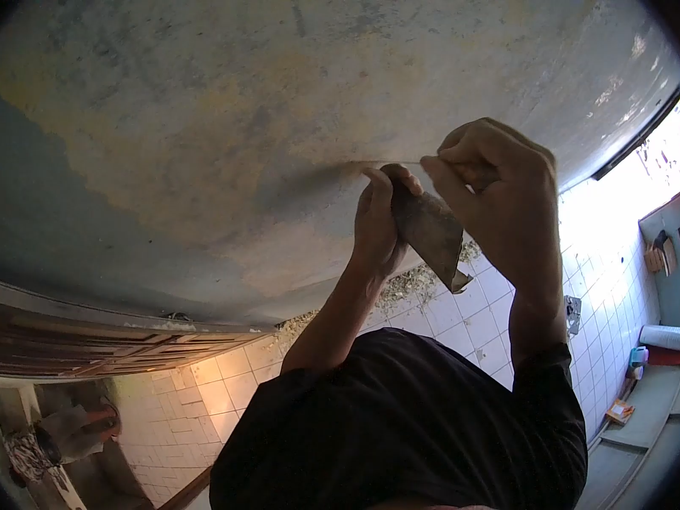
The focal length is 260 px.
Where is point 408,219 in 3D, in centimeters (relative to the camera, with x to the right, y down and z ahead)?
(7.4, -3.8, 27.5)

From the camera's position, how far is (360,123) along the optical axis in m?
0.225

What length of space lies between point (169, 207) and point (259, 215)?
0.118 m

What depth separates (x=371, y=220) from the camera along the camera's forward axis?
289 mm

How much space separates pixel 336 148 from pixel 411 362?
0.297 metres

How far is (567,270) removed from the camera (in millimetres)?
1504

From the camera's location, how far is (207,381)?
4.445ft

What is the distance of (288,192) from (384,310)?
4.247 ft

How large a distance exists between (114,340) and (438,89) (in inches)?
29.72

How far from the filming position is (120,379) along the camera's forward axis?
1.334m

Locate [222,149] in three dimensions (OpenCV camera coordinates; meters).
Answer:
(-0.093, -0.085, 0.182)

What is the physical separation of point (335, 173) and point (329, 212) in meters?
0.096

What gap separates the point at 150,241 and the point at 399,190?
29.1 cm

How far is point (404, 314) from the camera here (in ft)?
4.857

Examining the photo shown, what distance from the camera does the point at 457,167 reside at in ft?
0.569

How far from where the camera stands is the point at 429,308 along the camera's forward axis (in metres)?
1.470

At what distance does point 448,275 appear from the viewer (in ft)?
0.782

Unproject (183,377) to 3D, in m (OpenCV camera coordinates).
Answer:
(-1.034, 0.818, 1.371)
